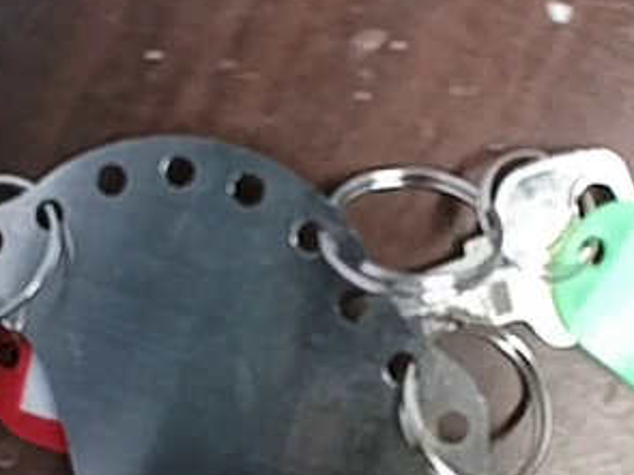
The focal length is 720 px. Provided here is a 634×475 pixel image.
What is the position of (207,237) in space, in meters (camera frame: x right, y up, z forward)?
(-0.014, 0.000, 0.091)

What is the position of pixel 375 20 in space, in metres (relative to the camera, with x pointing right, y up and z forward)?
(0.008, 0.030, 0.097)

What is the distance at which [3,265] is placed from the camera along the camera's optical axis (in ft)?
0.303

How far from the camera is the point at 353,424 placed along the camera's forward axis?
9.1cm

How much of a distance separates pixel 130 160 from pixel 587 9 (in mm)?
67

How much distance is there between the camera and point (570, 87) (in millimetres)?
96

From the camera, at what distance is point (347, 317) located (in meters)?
0.091

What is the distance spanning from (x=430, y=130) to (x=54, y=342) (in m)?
0.058

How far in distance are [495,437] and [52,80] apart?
0.081 metres

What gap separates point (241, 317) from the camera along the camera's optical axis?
9.1 centimetres

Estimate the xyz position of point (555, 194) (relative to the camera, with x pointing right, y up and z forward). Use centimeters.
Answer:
(3.2, 0.6, 9.3)

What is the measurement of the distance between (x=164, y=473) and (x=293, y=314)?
0.028m

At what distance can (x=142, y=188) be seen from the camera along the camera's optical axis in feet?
0.300

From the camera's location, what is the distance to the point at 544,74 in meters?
0.096

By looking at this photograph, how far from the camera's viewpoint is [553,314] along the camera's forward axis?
3.68 inches

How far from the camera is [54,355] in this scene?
92mm

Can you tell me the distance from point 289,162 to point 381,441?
0.127ft
